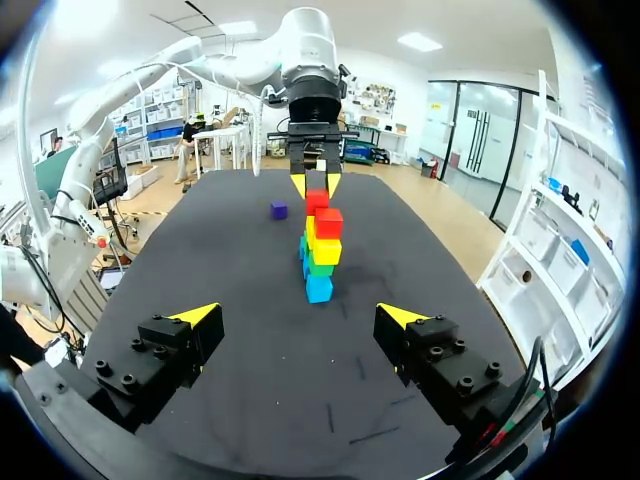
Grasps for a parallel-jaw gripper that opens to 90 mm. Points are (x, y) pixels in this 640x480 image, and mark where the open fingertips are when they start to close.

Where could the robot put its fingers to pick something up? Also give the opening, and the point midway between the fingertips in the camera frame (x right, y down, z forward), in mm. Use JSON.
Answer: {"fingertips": [[266, 212], [290, 213]], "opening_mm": 56, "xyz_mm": [-63, -45, 482]}

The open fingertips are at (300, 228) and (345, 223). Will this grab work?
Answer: Yes

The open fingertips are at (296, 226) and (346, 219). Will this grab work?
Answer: Yes

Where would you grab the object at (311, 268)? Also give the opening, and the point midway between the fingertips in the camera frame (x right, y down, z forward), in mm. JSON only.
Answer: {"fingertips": [[301, 221], [345, 220]], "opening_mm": 61, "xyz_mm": [24, -15, 282]}

